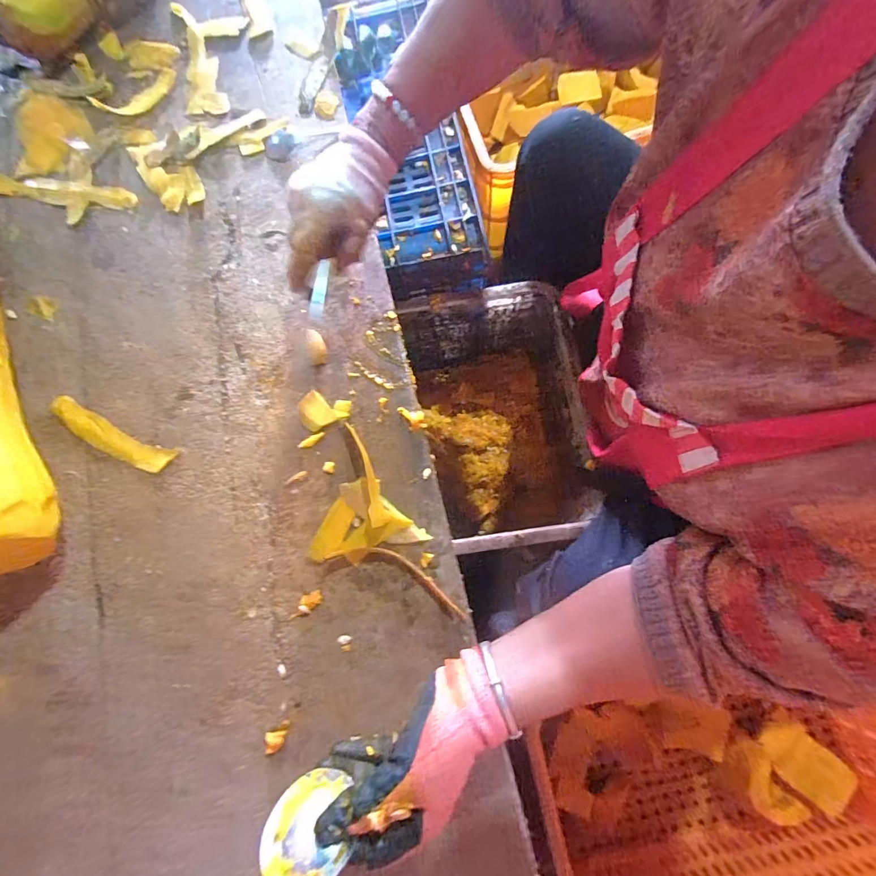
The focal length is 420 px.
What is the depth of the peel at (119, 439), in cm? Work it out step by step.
Opposite edges: (51, 406), (168, 466)
Real span ≈ 14.2 cm
Span in pixels = √((168 - 51)² + (466 - 406)²) = 131 px
Distance = focal length × real span / span in pixels = 420 × 14.2 / 131 = 45.5 cm
